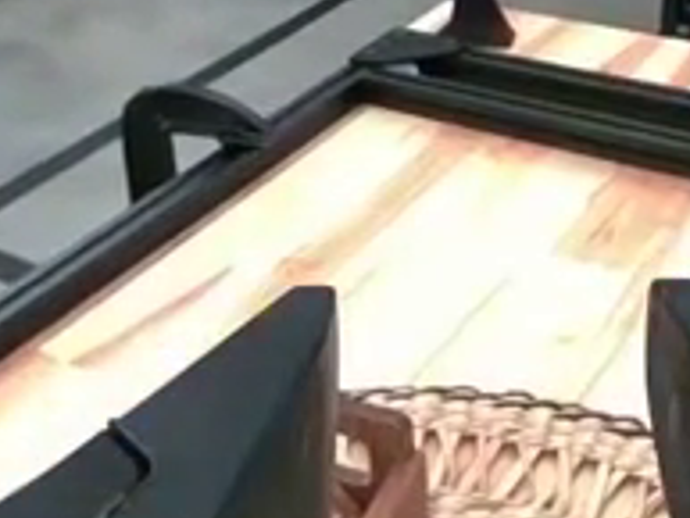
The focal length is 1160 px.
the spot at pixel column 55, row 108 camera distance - 2652 mm
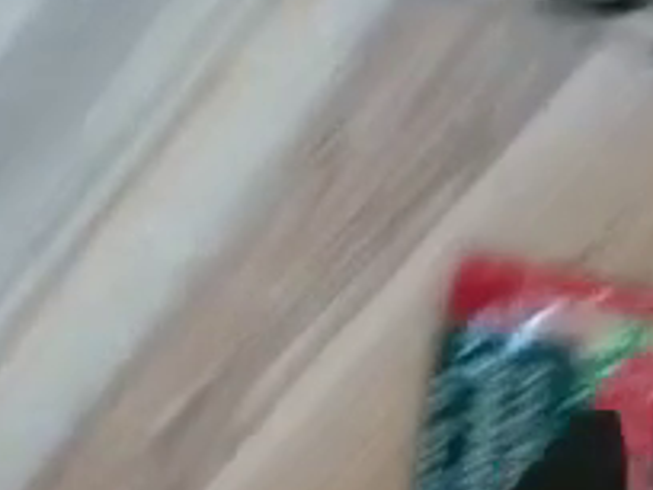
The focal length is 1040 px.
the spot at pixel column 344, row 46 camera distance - 190 mm
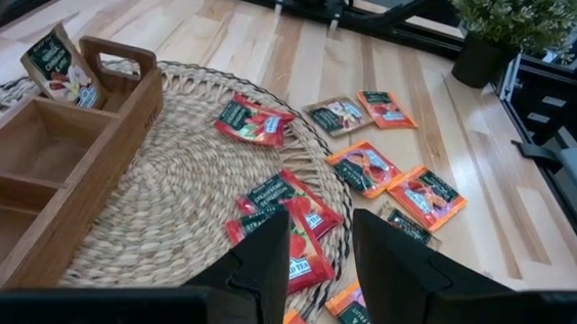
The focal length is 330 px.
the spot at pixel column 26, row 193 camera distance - 224 mm
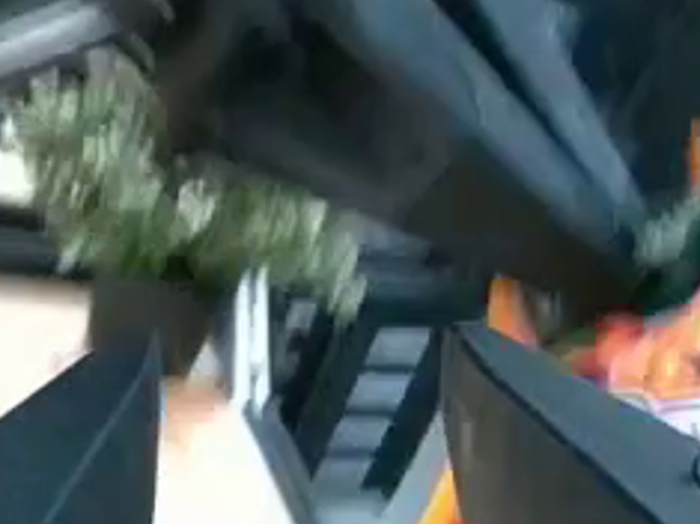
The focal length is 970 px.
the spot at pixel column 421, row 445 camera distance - 796 mm
